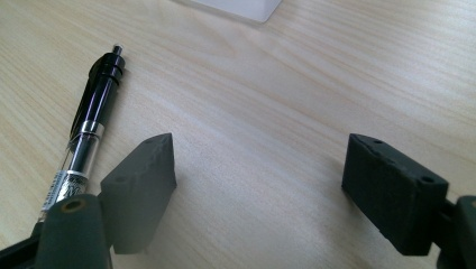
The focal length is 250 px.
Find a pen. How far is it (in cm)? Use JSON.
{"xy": [93, 114], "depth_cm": 11.2}
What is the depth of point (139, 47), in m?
0.146
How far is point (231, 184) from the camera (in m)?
0.104
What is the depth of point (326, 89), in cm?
13.0
